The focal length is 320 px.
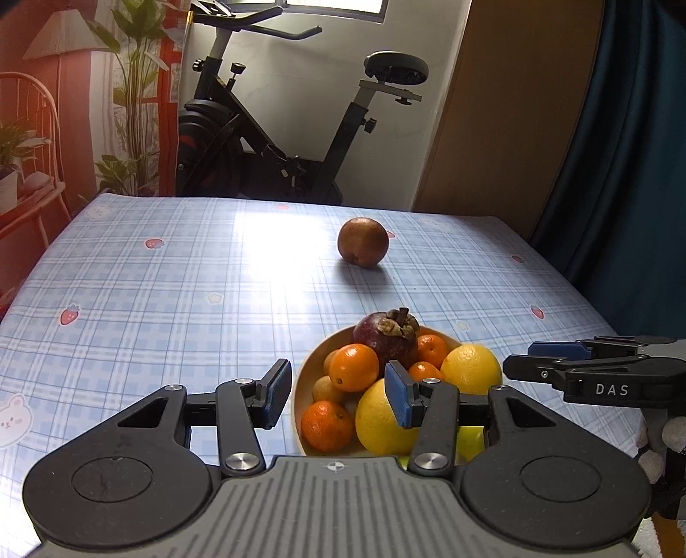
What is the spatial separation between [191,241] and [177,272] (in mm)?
71

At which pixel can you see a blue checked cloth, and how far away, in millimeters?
[171,292], 320 millimeters

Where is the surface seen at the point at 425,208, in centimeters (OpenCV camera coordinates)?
(20.6, -20.7, 75.9)

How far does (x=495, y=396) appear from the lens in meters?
0.086

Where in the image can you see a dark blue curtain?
[621,171]

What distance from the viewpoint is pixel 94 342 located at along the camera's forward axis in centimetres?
24.4

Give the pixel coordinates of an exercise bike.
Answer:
(274, 142)

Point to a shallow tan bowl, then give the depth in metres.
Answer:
(299, 386), 0.232 metres

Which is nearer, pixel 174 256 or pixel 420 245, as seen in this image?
pixel 174 256

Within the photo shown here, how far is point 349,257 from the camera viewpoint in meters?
0.417

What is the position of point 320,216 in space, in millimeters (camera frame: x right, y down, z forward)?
(-36, -128, 528)

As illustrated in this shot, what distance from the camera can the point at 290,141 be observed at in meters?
1.329

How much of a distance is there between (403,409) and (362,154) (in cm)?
128.0

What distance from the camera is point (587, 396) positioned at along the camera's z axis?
0.435ft

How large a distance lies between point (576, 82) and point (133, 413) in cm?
88.8

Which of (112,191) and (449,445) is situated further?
(112,191)

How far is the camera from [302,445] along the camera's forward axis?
19.1 centimetres

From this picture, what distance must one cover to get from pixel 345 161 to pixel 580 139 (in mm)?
934

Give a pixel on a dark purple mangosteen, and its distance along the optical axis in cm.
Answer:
[388,338], 24.6 cm

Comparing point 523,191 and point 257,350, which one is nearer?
point 257,350

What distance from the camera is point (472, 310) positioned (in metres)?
0.396

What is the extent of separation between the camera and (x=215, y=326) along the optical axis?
29.9cm
